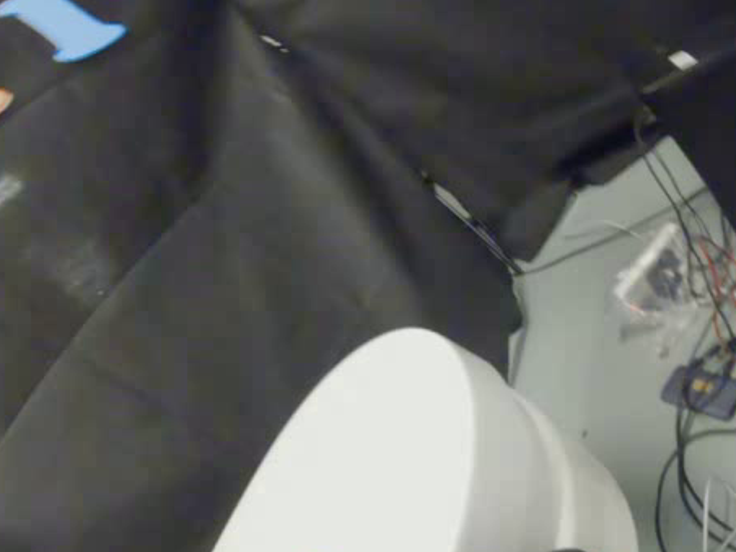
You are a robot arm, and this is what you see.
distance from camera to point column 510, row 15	94.1 centimetres.
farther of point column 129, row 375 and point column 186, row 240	Point column 186, row 240.
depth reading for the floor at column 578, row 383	76.3 centimetres.
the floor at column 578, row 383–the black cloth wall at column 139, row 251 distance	70.8 centimetres.
